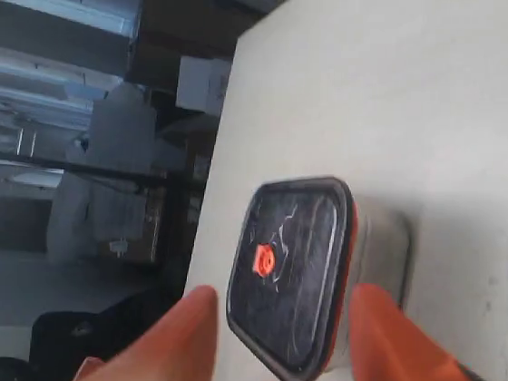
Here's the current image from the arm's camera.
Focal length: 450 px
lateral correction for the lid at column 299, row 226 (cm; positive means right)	1.2
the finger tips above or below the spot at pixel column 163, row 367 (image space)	above
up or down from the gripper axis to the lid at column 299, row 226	down
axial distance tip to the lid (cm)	23.8
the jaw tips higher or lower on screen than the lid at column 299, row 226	lower
